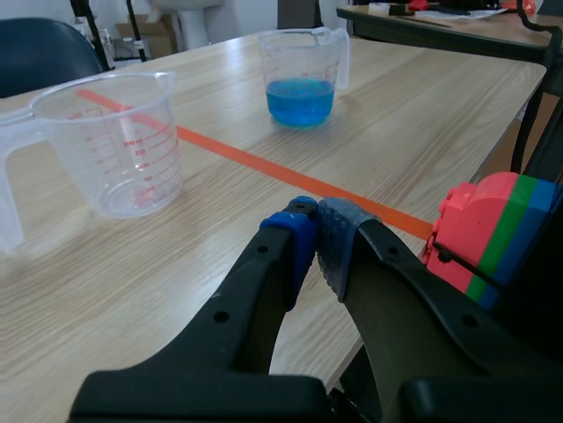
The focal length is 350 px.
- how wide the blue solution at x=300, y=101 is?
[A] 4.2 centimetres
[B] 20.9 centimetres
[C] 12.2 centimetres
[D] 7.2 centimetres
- D
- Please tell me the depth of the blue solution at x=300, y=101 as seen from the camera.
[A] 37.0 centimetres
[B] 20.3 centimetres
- A
